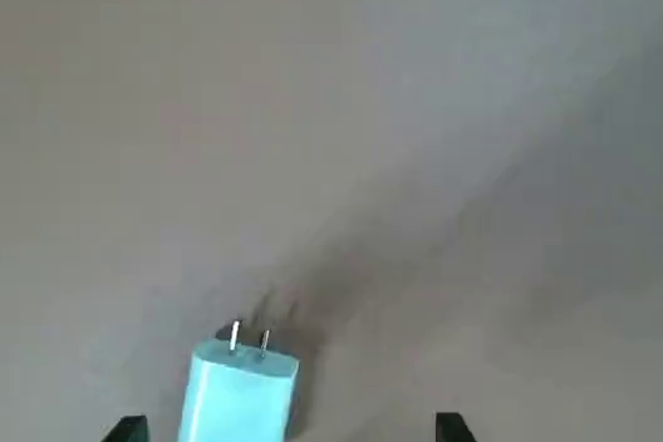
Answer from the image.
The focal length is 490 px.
For alignment with the charger at 239,392, the direction of travel is left.
Depth-wise, along the approach, the charger at 239,392 lies in front of the fingers by 1.3in.
